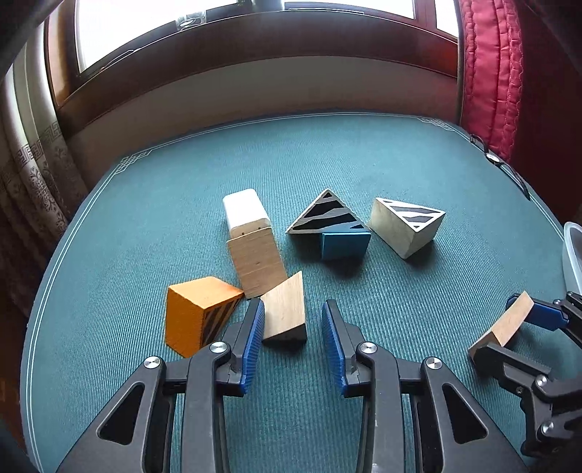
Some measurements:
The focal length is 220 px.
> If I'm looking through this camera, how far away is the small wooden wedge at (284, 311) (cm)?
11.1 cm.
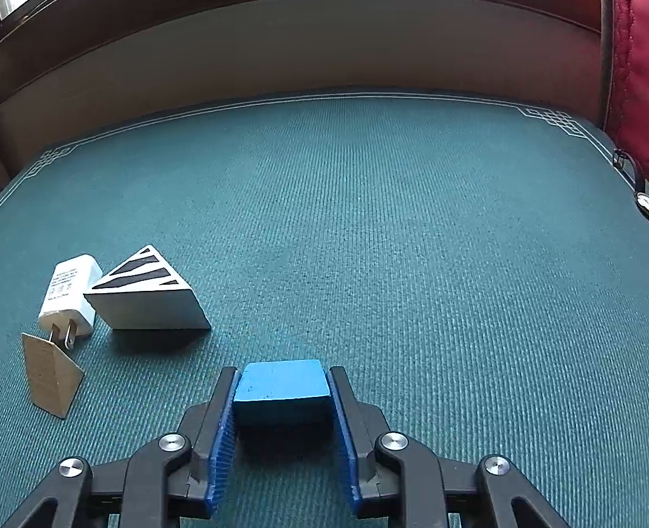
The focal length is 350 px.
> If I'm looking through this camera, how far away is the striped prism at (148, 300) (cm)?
13.2 cm.
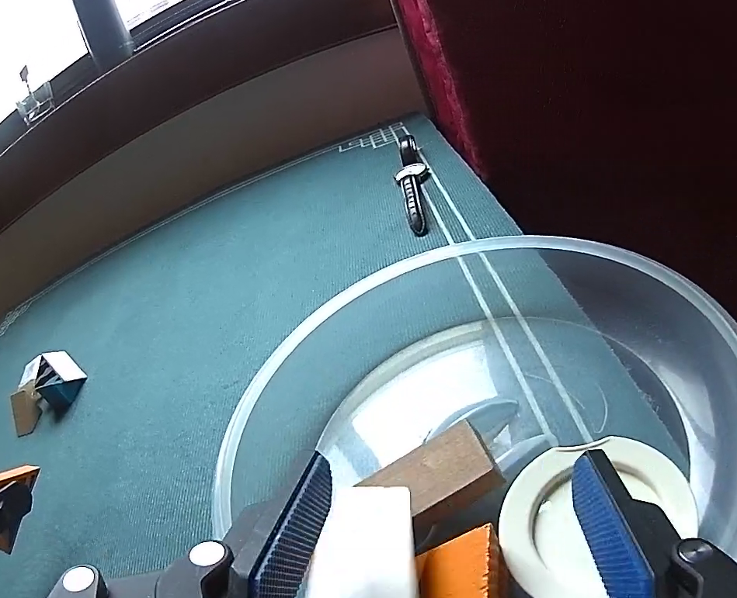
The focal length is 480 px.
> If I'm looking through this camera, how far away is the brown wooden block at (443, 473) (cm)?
16.1 cm.
